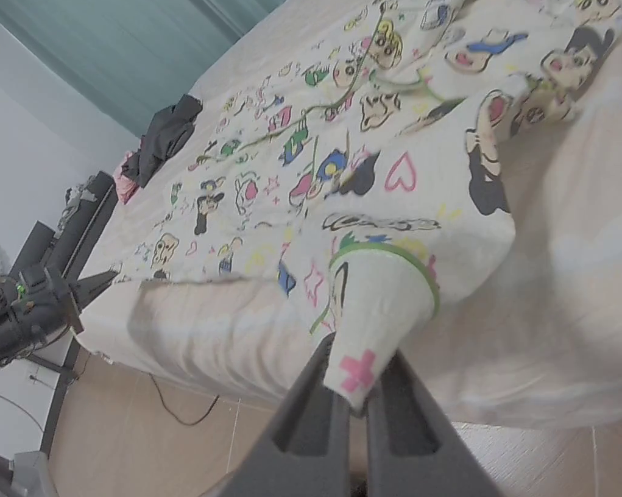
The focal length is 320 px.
The distance from the camera to pixel column 95, row 365 is 190.0 cm.
Of pixel column 444, row 15 and pixel column 228, row 113, the camera is closer to pixel column 444, row 15.
Taking depth into account, pixel column 228, row 113 and pixel column 95, row 365 are 209.8 cm apart.
Pixel column 490, row 384 and pixel column 229, row 3 are 200.5 cm apart.
The straight-line distance between pixel column 239, row 206 and pixel column 535, row 216 is 28.4 cm.
